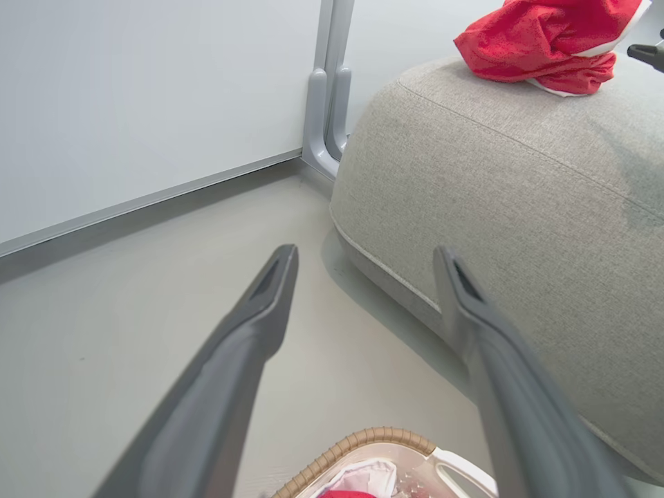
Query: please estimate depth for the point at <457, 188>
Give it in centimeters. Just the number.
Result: 33.7
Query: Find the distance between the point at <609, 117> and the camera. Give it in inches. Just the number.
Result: 12.6
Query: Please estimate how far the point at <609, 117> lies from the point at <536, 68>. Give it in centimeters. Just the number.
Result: 9.3
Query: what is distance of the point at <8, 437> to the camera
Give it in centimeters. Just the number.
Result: 36.1
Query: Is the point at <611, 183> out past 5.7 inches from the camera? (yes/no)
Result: Yes.
